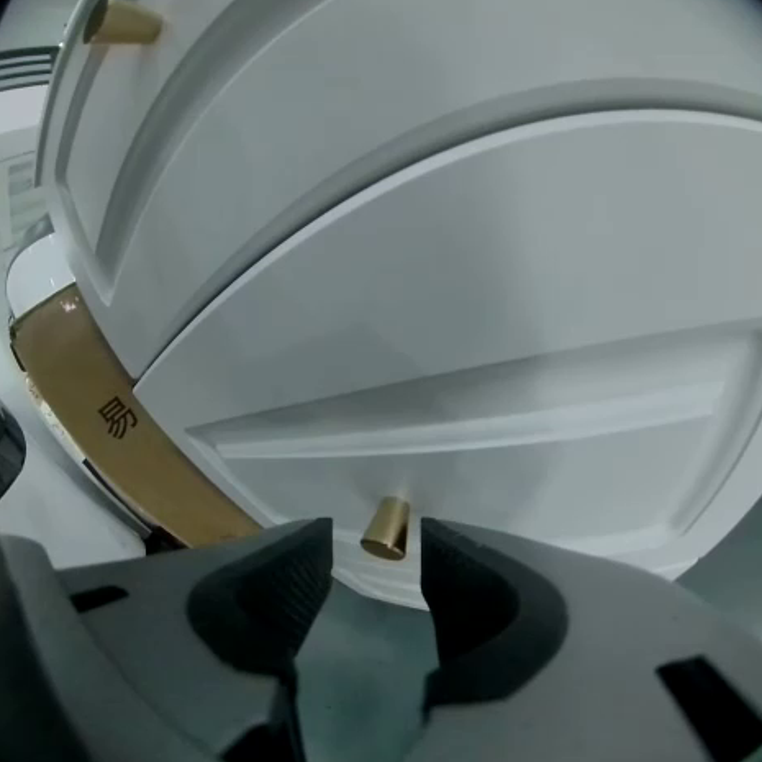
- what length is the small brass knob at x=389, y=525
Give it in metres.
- About 0.024 m.
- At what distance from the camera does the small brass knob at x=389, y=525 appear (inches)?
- The depth is 3.5 in.
